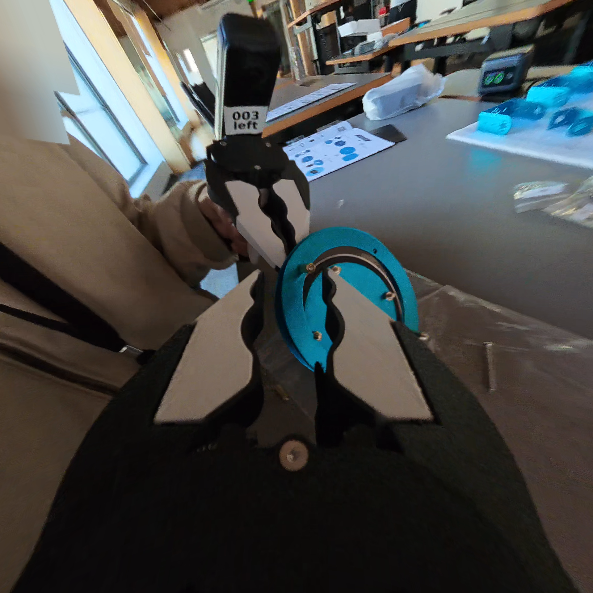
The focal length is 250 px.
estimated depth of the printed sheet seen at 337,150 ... 577 millimeters
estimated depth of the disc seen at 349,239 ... 175 millimeters
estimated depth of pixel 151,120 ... 3943 millimeters
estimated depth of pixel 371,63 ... 2350 millimeters
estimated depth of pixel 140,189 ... 3267 millimeters
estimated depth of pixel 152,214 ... 322 millimeters
